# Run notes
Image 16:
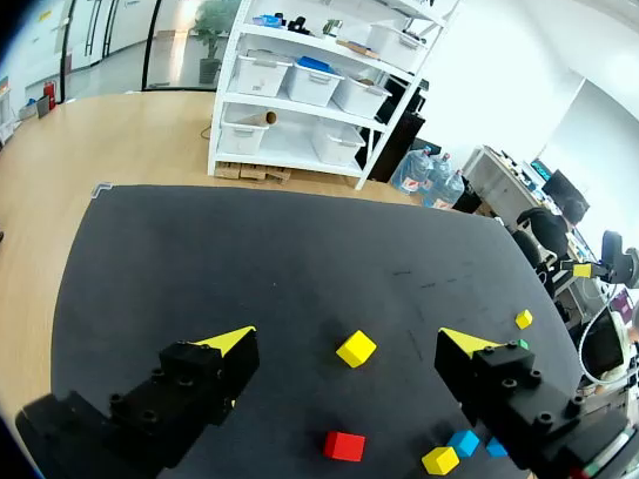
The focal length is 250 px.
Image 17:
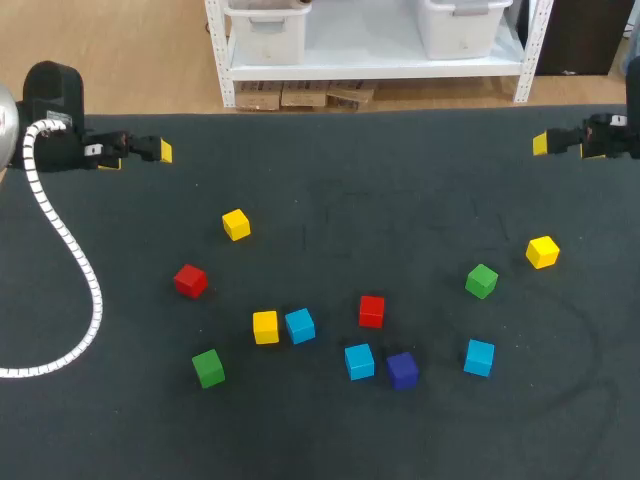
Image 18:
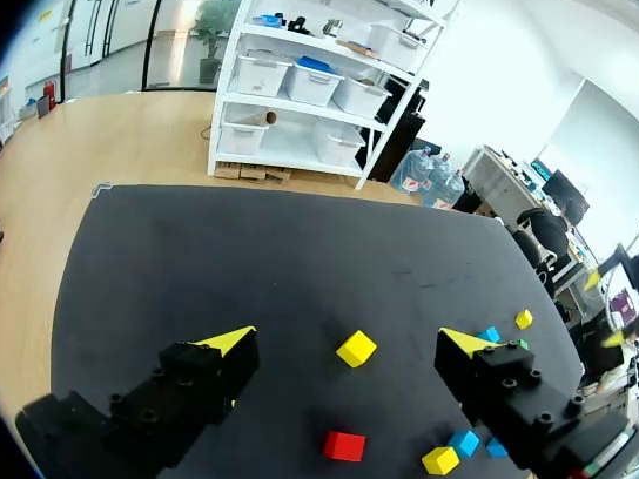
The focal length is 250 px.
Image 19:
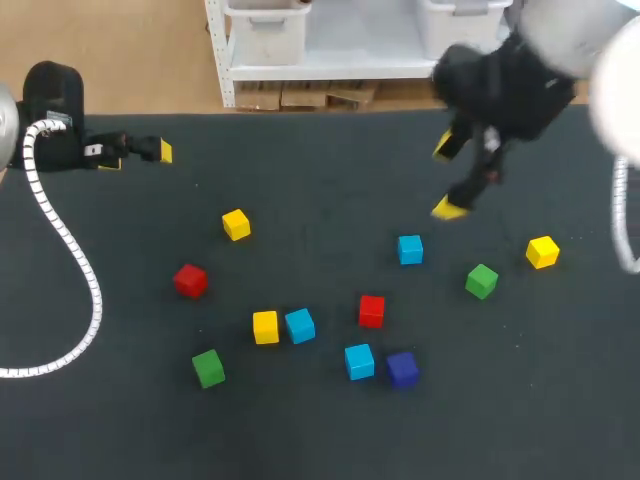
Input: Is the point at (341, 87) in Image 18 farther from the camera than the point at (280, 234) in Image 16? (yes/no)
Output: yes
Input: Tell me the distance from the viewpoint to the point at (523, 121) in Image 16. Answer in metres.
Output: 2.01 m
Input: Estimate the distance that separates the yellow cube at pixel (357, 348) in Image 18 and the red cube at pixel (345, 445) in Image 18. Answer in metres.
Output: 0.11 m
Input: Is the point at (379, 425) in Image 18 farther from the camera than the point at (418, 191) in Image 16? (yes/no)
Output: no
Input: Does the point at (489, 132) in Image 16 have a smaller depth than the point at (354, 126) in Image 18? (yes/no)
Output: no
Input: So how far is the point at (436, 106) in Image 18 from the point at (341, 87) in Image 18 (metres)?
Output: 1.15 m
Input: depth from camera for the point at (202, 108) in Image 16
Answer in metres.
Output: 2.09 m
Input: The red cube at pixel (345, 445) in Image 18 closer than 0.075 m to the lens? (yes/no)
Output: no
